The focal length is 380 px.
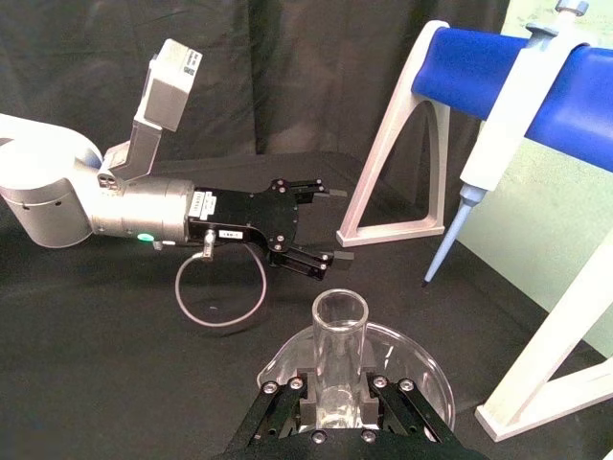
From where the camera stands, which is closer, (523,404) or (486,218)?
(523,404)

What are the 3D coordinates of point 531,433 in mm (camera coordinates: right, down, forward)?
(183, 164, 303)

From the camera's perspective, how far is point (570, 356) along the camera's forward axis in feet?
1.24

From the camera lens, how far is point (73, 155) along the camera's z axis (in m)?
0.31

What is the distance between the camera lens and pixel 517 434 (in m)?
0.30

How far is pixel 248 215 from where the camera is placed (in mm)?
340

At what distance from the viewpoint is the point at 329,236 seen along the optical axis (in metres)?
0.54

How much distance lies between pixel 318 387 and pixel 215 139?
26.05 inches

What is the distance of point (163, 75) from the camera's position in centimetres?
22.3

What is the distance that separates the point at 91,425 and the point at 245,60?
59.5 centimetres

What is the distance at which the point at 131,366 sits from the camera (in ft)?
1.08

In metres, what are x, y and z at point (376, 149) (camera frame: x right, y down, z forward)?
(0.087, -0.099, 0.459)

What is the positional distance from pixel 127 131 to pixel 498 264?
32.73 inches

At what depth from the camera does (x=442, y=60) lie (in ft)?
1.26

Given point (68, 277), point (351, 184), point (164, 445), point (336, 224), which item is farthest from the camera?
point (351, 184)

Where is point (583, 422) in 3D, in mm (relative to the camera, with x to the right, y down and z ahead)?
(233, 161, 314)

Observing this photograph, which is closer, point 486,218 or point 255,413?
point 255,413

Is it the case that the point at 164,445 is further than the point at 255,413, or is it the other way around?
the point at 164,445

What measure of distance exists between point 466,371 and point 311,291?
6.94 inches

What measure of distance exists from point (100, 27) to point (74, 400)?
0.55 metres

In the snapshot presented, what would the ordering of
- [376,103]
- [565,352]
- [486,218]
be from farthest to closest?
[486,218], [376,103], [565,352]

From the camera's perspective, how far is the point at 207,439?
0.922ft

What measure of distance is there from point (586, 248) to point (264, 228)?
0.63 metres
